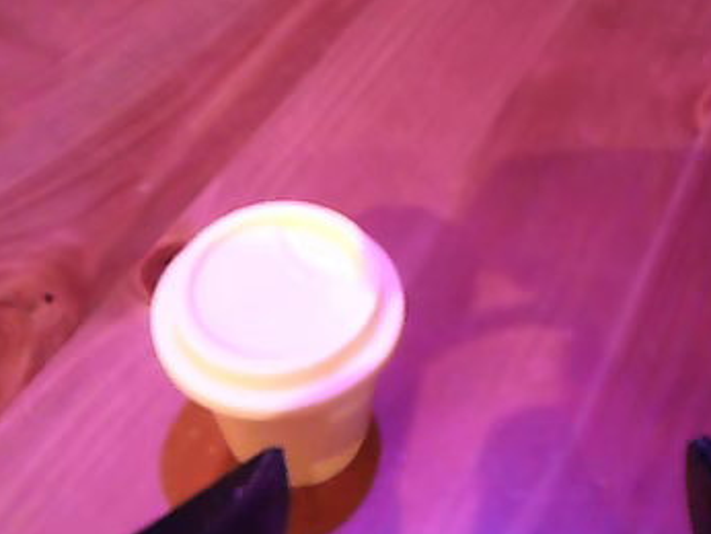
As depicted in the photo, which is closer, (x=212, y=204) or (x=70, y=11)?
(x=212, y=204)

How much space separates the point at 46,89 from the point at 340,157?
7.0 centimetres

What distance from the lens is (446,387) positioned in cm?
16.8

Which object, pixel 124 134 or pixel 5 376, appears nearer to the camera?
pixel 5 376

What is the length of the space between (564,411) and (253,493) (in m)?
0.071

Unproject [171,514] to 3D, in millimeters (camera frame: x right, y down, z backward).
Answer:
(-20, 28, -106)

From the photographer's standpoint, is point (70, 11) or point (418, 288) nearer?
point (418, 288)

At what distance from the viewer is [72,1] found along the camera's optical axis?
240 mm

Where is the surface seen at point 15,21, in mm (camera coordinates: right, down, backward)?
(-82, -60, -235)

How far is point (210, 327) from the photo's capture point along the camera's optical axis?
0.128 meters

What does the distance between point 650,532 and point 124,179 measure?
127mm

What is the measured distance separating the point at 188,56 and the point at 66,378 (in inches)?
3.56

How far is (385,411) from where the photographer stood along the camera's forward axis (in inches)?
6.51

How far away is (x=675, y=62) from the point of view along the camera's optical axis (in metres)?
0.224

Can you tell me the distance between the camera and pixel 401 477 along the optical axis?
0.157 metres

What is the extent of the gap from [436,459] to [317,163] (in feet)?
0.246

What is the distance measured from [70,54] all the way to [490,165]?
4.06 inches

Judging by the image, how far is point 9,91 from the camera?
220 millimetres

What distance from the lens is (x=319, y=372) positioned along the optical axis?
127 millimetres

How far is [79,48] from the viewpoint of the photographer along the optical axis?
0.229 meters

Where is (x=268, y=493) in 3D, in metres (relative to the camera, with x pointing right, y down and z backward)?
(-0.011, 0.028, -0.117)
